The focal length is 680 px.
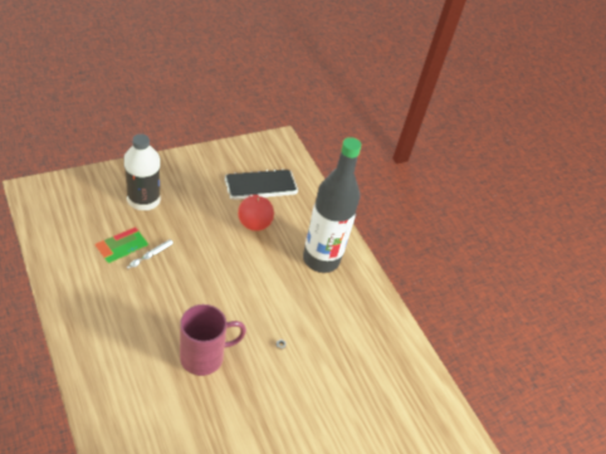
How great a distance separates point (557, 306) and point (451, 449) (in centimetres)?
161.6

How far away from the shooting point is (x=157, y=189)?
4.373 ft

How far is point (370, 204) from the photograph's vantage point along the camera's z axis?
2.76 meters

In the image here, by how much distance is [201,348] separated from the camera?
3.491 ft

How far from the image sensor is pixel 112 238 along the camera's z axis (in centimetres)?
129.1

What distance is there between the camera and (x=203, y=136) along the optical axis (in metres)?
2.88

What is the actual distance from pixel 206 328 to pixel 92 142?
5.989 ft

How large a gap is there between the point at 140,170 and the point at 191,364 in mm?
386

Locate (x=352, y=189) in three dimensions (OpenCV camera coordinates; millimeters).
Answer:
(85, -65, 1165)

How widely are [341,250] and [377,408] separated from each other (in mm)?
302

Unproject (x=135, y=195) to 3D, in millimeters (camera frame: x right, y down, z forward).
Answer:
(-325, -61, 1320)

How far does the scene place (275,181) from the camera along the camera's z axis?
144.4 centimetres

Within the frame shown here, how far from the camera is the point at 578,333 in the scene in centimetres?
247.7

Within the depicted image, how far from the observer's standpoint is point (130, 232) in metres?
1.31

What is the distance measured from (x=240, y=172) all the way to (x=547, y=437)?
1.43m

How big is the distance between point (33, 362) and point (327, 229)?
1.31m

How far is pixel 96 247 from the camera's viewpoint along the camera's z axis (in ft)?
4.18

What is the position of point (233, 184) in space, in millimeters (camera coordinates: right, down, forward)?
(-145, -89, 1421)
